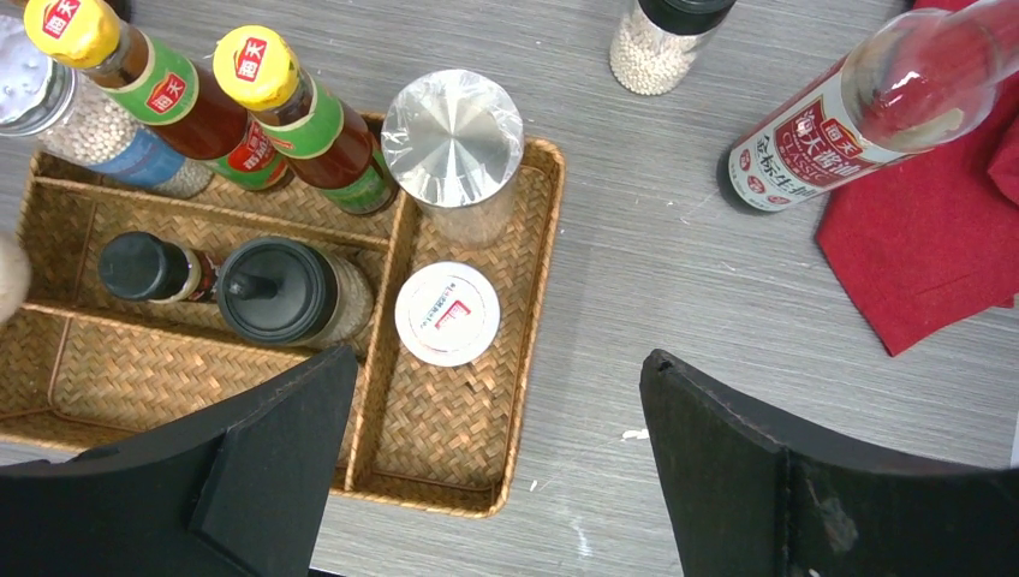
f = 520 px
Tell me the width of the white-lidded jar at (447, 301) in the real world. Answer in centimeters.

6.1 centimeters

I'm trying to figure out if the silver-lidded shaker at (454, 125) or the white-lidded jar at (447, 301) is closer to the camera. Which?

the silver-lidded shaker

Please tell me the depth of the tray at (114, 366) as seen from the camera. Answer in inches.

15.5 inches

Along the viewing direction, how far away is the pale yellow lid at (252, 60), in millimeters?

214 millimeters

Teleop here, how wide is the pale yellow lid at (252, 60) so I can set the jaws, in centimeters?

3.2 centimeters

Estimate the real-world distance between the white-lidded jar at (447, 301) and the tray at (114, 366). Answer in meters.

0.285 meters

